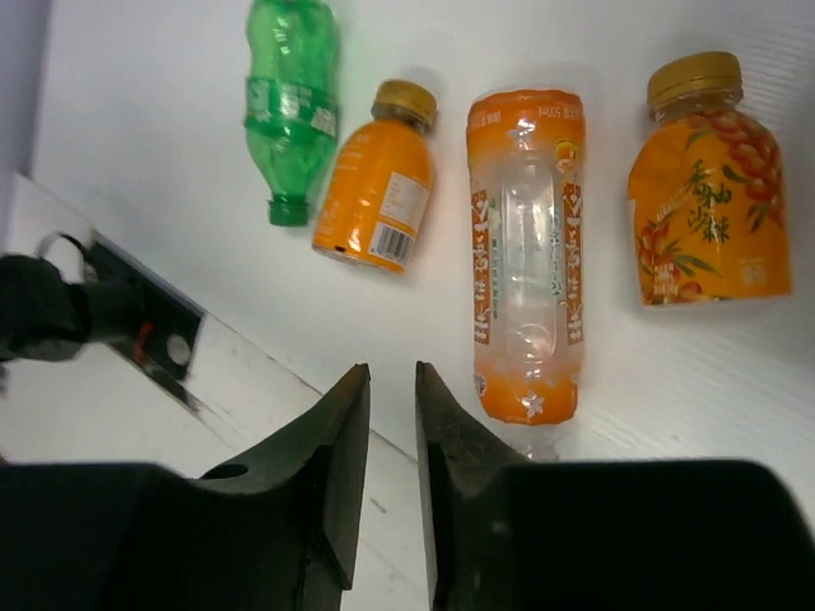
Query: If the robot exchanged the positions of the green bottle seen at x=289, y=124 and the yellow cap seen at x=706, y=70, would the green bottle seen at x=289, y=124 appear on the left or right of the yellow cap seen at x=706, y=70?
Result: right
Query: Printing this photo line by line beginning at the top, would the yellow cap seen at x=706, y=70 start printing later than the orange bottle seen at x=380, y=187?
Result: no
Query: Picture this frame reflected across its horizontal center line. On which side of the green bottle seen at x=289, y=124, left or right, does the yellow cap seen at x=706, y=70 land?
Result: right
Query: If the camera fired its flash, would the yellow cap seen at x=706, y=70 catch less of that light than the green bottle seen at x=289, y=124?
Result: no
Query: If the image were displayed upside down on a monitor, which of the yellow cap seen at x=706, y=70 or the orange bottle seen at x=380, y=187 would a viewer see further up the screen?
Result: the orange bottle
